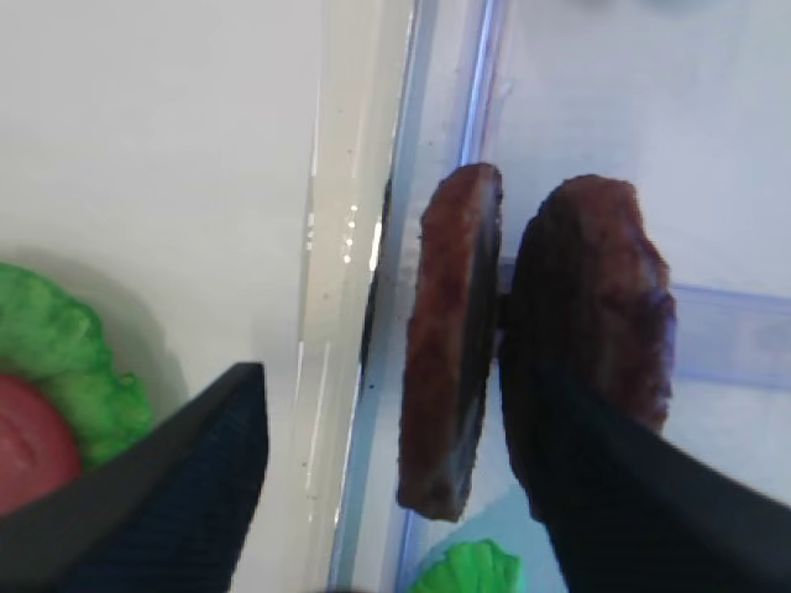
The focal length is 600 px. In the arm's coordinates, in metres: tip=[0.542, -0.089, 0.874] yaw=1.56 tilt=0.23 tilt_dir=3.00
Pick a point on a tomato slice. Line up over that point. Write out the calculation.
Tomato slice: at (40, 456)
Where the gripper would land: (396, 396)
Error right in the picture ≈ -0.102 m
Error up in the picture ≈ -0.037 m
Picture right, in the arm's axes = (cos(yaw), sin(yaw)) = (cos(1.56), sin(1.56)) = (0.011, 1.000)
Picture up, in the arm's axes = (-sin(yaw), cos(yaw)) = (-1.000, 0.011)
Move = error right * picture right + error up * picture up = -0.102 * (0.011, 1.000) + (-0.037) * (-1.000, 0.011) = (0.036, -0.102) m
Target = tip + move = (0.542, -0.089) + (0.036, -0.102) = (0.578, -0.191) m
Length of the move = sqrt(0.036^2 + (-0.102)^2) = 0.108 m
Lined up to begin with (within 0.02 m)? 0.108 >= 0.02, so no
